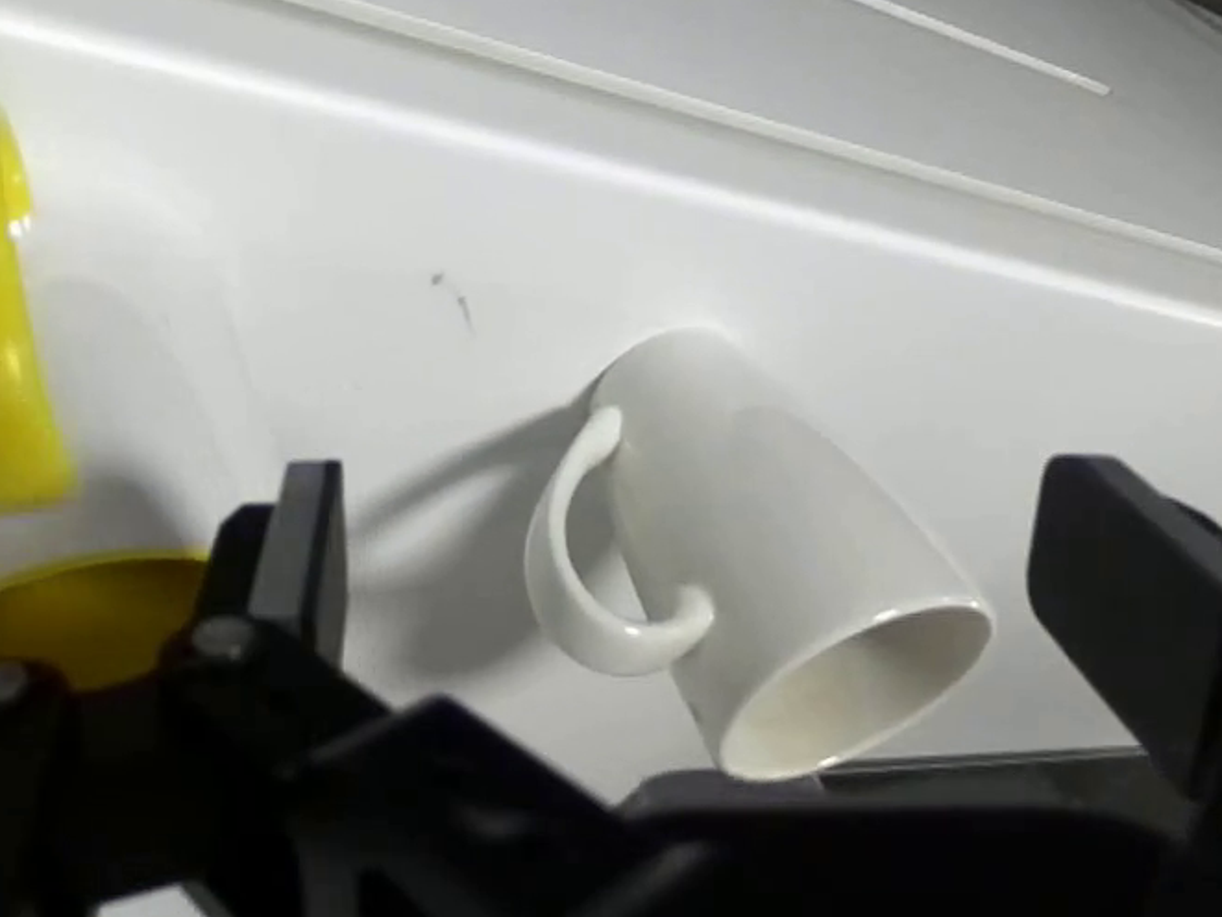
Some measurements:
How big is the white mug at (812, 635) along its longest side? No need to be exact. Answer in a sentence.
Answer: It's about 10 cm long.
distance camera the white mug at (812, 635)
No need to be exact. Answer in a sentence.
Answer: The white mug at (812, 635) sits about 27 cm away.
